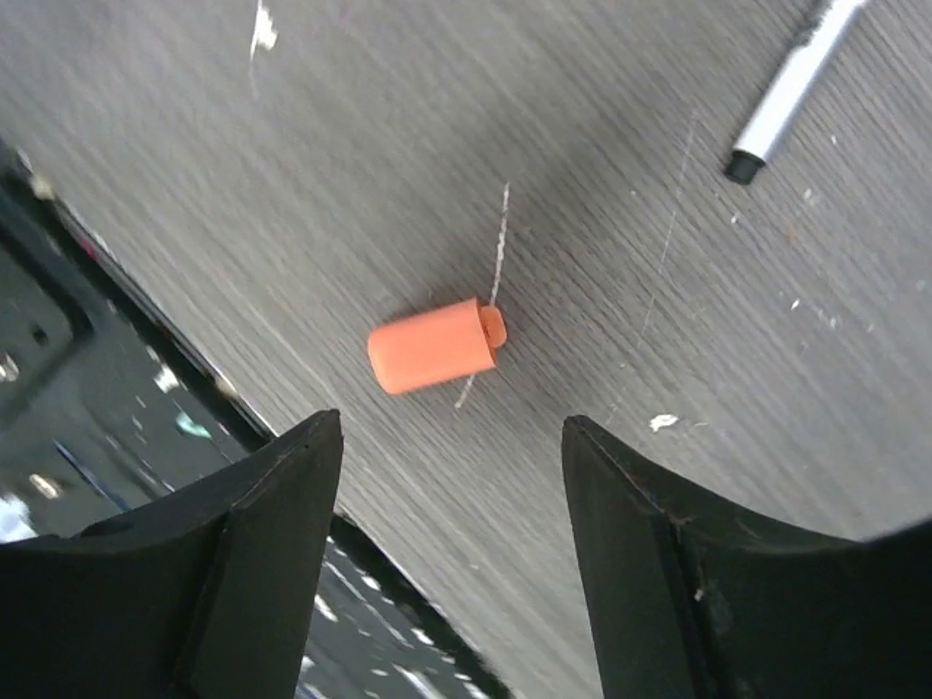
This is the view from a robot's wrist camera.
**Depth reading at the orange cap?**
Close to 18.6 cm.

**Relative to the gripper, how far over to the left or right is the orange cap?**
0.5 cm to the left or so.

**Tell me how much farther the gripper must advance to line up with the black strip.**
Close to 7.0 cm.

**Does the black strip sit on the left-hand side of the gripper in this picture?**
yes

